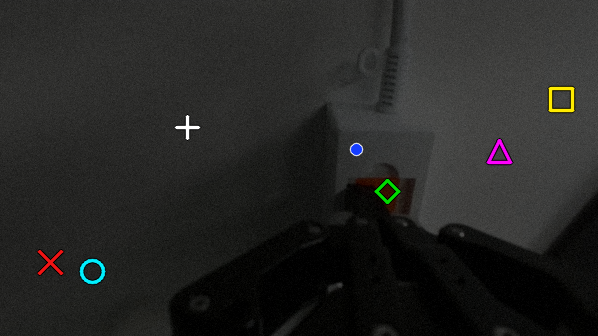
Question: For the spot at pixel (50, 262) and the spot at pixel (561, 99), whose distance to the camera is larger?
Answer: the spot at pixel (50, 262)

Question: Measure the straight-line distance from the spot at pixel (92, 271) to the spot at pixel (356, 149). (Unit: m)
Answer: about 0.205 meters

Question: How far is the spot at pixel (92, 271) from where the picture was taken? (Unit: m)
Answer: about 0.238 meters

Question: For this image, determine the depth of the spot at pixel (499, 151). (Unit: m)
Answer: about 0.197 meters

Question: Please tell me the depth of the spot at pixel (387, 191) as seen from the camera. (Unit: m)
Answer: about 0.168 meters

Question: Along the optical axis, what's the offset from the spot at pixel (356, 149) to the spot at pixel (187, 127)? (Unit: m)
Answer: about 0.032 meters

